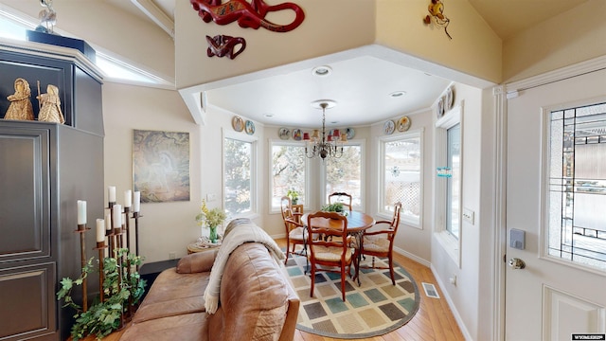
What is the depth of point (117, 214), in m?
1.979
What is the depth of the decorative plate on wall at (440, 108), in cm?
274.0
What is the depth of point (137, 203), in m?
2.285
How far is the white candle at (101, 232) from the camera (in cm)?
183.3
